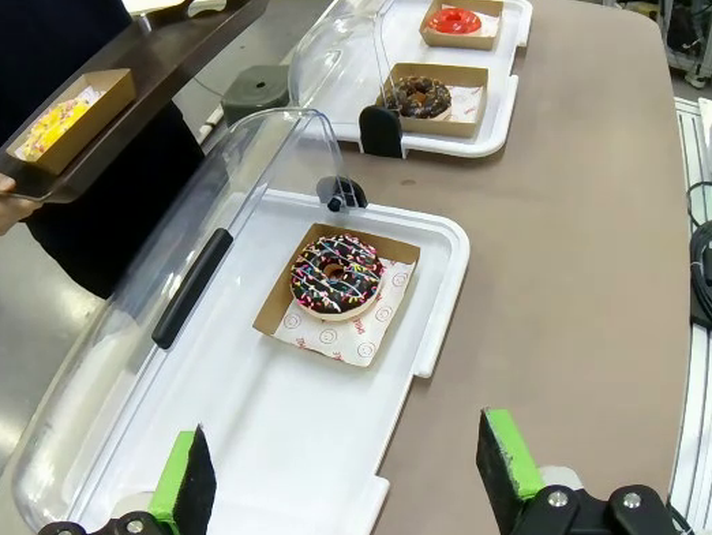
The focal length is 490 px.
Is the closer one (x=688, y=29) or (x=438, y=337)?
(x=438, y=337)

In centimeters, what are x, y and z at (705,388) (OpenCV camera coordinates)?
(46.7, 15.6, 52.8)

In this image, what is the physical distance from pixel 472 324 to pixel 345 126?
0.339 m

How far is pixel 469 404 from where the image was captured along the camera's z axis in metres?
0.439

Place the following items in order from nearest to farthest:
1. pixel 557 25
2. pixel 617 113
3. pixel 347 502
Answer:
1. pixel 347 502
2. pixel 617 113
3. pixel 557 25

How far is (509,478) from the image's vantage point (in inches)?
4.08

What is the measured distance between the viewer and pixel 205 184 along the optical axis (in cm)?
40.5

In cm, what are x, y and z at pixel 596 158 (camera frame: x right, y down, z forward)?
(31.3, -14.1, 58.1)

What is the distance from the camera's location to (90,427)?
30.0cm

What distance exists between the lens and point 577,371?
1.433 feet

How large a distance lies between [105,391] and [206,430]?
0.529ft

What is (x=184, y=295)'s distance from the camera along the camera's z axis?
0.310 metres

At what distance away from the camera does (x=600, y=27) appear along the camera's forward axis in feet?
2.475

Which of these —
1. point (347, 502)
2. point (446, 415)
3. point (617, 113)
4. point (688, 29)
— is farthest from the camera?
point (688, 29)

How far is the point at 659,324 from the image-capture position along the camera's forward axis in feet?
1.463

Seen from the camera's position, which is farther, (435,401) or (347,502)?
(435,401)

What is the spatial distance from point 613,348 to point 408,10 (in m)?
0.717

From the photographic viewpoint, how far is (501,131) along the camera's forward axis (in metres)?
0.595

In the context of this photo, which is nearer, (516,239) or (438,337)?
(438,337)

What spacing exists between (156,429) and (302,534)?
190mm

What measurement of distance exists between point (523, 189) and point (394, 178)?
0.524ft

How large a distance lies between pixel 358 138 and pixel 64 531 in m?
0.606

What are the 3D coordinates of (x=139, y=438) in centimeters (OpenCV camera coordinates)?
(-22.4, 17.8, 46.0)
